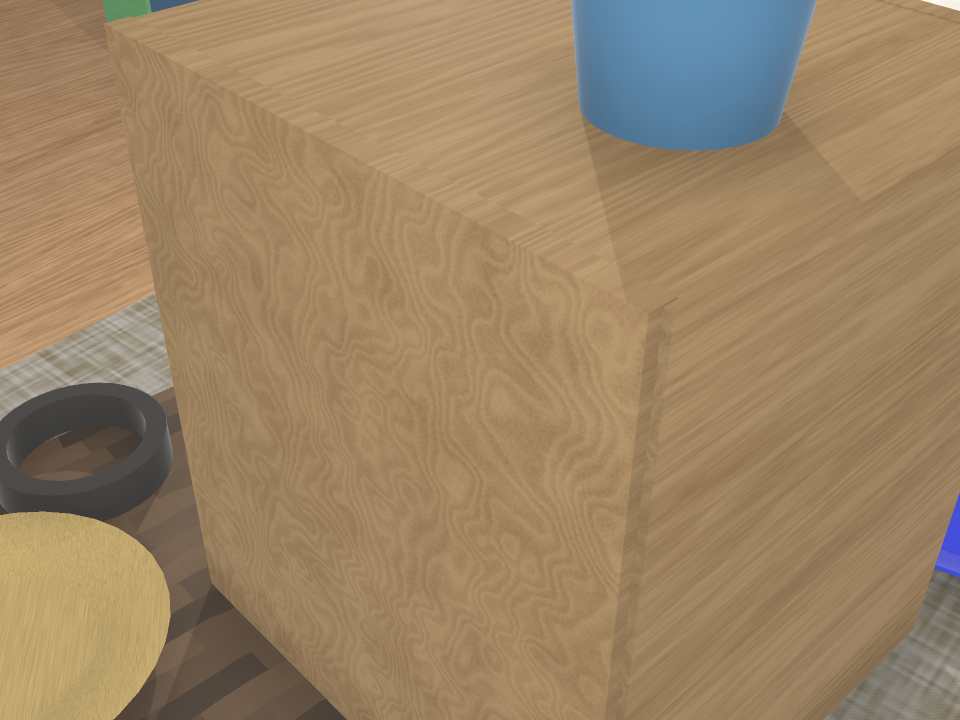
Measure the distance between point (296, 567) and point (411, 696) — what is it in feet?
0.254

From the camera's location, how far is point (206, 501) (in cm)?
54.9

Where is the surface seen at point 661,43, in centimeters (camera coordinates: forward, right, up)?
(31.8, 5.0, 8.7)

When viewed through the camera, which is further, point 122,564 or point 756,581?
point 122,564

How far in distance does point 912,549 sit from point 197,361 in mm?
320

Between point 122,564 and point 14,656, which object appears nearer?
point 14,656

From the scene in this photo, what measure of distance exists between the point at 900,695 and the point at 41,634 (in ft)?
1.352

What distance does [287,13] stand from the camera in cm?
43.2

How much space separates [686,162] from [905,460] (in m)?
0.178

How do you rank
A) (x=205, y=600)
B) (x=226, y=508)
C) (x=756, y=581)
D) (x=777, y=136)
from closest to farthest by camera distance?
(x=777, y=136) < (x=756, y=581) < (x=226, y=508) < (x=205, y=600)

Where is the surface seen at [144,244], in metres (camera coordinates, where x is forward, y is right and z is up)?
(2.125, -0.618, 0.213)

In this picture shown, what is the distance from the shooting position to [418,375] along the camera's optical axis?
35.7 cm

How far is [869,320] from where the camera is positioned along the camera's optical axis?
0.355 meters

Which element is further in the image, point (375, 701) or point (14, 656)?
point (14, 656)

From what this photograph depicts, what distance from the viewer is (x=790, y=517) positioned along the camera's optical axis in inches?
15.06

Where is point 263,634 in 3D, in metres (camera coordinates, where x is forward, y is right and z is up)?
(0.566, -0.106, -0.135)

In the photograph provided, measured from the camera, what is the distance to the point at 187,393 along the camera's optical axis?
0.510m

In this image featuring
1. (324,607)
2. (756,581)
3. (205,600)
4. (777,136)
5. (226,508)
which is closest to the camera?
(777,136)

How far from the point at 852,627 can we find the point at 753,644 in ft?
0.334

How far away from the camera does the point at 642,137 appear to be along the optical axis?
340 mm

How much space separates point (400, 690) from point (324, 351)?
0.156 m

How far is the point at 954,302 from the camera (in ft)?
1.317

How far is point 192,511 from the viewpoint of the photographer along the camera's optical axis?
0.638m
